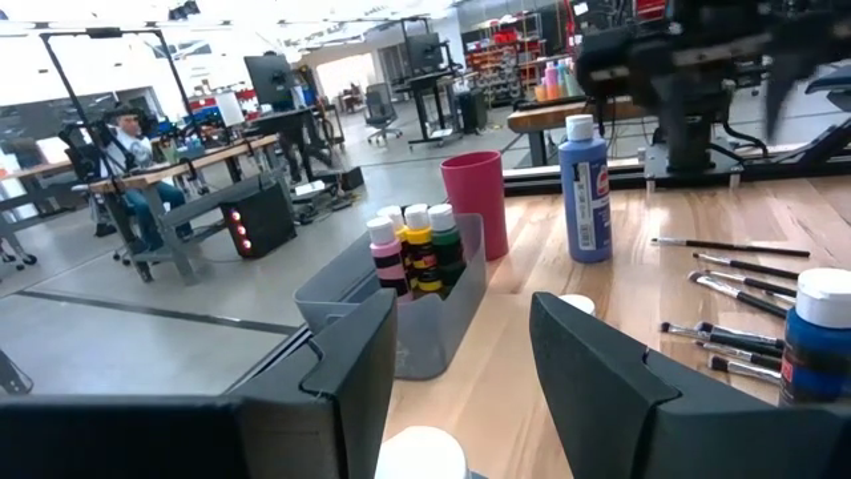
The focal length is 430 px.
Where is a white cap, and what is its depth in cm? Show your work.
Location: (822, 305)
Edge pixels: (823, 269), (823, 326)
Span in pixels = 326 - 269 = 57 px
Physical span: about 2.9 cm
Distance from the camera = focal length * physical span / span in pixels = 430 * 2.9 / 57 = 21.9 cm
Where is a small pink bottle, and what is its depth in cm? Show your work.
Location: (386, 246)
Edge pixels: (379, 217), (395, 289)
Span in pixels = sqrt((395 - 379)^2 + (289 - 217)^2) = 74 px
Physical span: about 8.0 cm
Distance from the camera = focal length * physical span / span in pixels = 430 * 8.0 / 74 = 46.5 cm
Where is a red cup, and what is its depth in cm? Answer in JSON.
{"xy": [471, 170], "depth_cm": 50.8}
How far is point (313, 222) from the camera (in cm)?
399.3
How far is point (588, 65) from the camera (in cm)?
32.9
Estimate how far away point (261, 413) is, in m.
0.038
